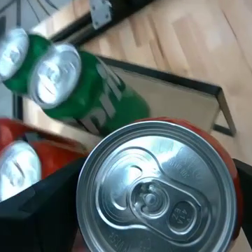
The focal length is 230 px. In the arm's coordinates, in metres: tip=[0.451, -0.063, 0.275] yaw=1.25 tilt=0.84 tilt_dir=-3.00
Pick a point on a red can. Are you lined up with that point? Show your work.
Red can: pixel (157, 188)
Where the gripper would land if lowered straight down: (157, 167)
Offset right in the picture ≈ 0.010 m
Offset up in the picture ≈ -0.014 m
Picture right, in the arm's axes = (cos(yaw), sin(yaw)) = (cos(1.25), sin(1.25)) = (0.315, 0.949)
Picture up, in the arm's axes = (-sin(yaw), cos(yaw)) = (-0.949, 0.315)
Move = offset right × picture right + offset up × picture up = 0.010 × (0.315, 0.949) + (-0.014) × (-0.949, 0.315) = (0.016, 0.005) m
New position = tip + move = (0.451, -0.063) + (0.016, 0.005) = (0.467, -0.058) m
Distance to move = √(0.016² + 0.005²) = 0.017 m
Lined up (within 0.02 m)? 0.017 < 0.02, so yes
